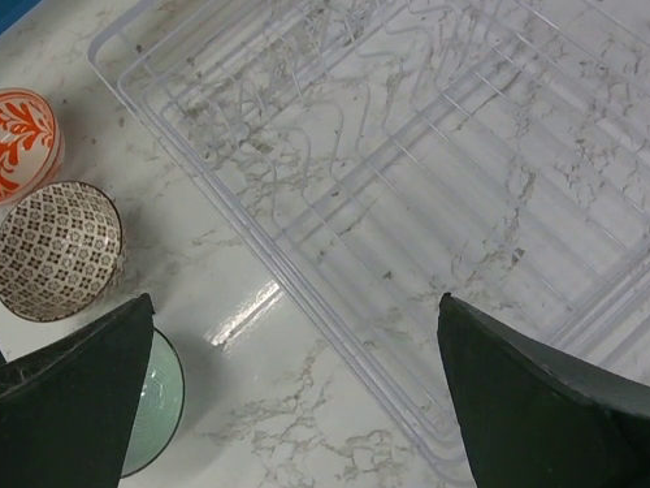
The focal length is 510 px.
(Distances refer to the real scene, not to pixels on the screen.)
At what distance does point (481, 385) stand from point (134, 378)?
87 mm

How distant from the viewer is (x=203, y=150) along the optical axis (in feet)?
1.55

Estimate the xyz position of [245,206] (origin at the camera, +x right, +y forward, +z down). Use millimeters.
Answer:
(-71, 449, -33)

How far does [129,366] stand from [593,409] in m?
0.10

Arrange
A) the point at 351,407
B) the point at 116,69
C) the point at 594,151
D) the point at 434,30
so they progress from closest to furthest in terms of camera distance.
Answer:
the point at 351,407 → the point at 594,151 → the point at 434,30 → the point at 116,69

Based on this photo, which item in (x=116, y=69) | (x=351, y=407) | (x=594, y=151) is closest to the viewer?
(x=351, y=407)

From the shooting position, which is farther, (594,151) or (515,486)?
(594,151)

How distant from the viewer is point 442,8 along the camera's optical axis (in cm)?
47.9

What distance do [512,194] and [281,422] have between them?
260mm

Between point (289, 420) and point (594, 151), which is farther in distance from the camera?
point (594, 151)

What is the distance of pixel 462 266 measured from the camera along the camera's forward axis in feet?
1.34

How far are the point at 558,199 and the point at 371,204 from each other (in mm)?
149

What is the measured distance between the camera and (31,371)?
0.09 meters

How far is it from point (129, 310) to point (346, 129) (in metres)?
0.35

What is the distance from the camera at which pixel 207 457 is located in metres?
0.39

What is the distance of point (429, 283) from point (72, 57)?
17.18 inches

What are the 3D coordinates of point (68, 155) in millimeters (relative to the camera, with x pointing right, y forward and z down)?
(-255, 490, -88)

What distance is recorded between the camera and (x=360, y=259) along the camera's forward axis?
42.2cm

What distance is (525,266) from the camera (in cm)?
40.3

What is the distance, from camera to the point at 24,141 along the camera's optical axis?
48.1 centimetres

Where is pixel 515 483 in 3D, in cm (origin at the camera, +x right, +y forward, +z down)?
(3.7, 10.0, 4.6)

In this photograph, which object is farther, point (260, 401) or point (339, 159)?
point (339, 159)

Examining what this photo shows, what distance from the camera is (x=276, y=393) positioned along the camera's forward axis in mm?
400
